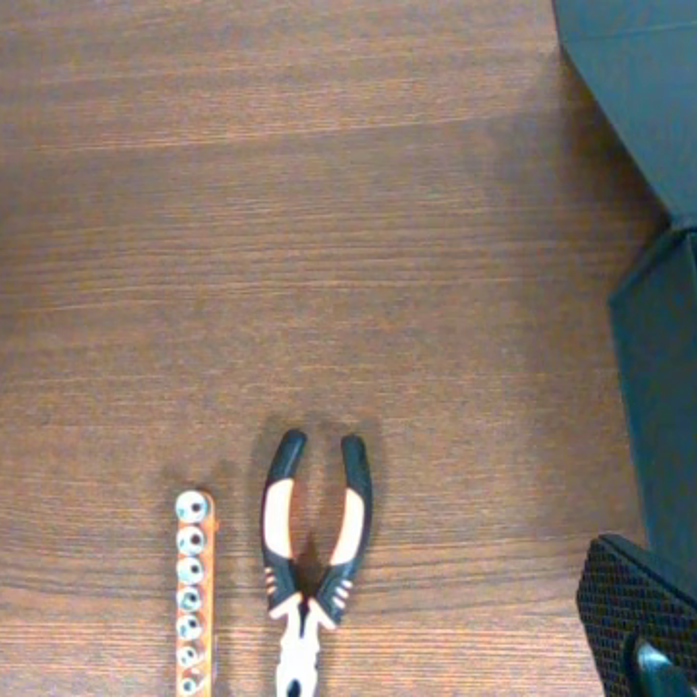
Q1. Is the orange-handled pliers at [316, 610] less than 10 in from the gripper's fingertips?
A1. yes

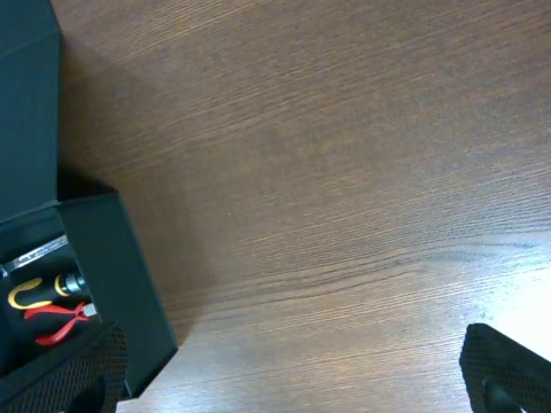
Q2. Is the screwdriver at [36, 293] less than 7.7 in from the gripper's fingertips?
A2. no

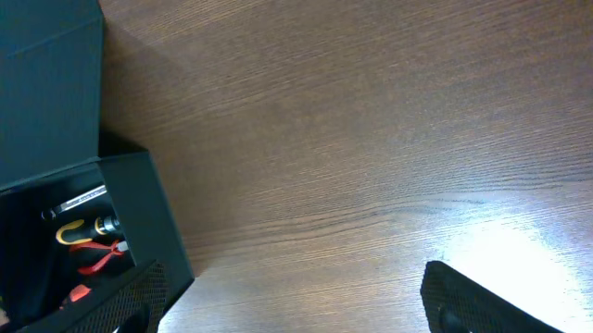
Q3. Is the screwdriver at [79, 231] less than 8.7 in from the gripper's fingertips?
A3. no

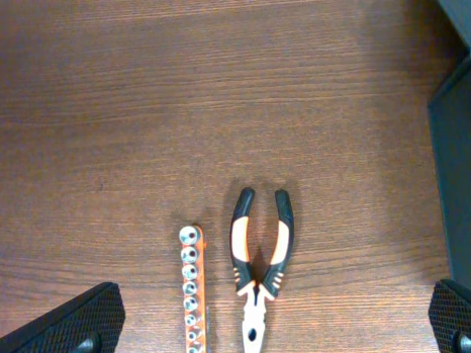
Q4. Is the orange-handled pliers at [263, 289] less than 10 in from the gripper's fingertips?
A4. yes

